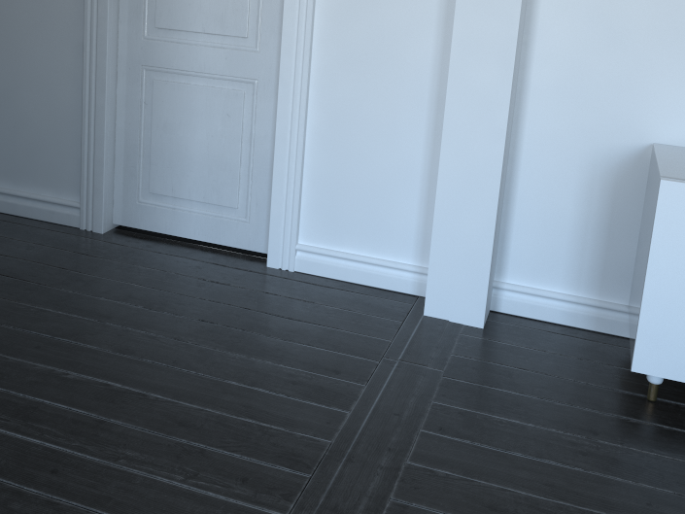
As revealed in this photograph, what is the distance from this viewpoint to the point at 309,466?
2.35m

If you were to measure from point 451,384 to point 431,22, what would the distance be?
1306 millimetres

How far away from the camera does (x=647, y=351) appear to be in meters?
2.73

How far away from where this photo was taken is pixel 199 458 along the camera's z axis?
234 cm

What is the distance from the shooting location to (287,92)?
337 centimetres

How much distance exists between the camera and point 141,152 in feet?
12.3

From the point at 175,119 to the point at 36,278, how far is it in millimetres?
878

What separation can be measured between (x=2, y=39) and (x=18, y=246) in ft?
3.14

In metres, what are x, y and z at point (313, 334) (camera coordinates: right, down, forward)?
(-0.10, 0.27, 3.08)

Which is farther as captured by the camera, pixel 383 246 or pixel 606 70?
pixel 383 246

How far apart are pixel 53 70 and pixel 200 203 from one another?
0.89 metres

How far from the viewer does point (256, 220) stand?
3.68m

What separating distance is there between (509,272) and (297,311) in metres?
0.83

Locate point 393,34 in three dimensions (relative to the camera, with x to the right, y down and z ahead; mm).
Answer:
(200, -845, 3200)

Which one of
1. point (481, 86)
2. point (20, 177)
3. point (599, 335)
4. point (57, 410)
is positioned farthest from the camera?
point (20, 177)

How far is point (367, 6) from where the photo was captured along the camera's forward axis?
10.5ft

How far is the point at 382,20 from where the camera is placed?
320 cm

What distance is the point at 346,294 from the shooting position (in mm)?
3438

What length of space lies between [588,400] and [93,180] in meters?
2.24

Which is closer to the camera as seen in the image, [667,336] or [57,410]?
[57,410]

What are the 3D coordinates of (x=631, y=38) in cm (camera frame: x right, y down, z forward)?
(101, -76, 296)

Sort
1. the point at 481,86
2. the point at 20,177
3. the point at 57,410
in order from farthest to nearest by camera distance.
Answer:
the point at 20,177
the point at 481,86
the point at 57,410

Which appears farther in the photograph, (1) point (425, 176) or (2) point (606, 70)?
(1) point (425, 176)
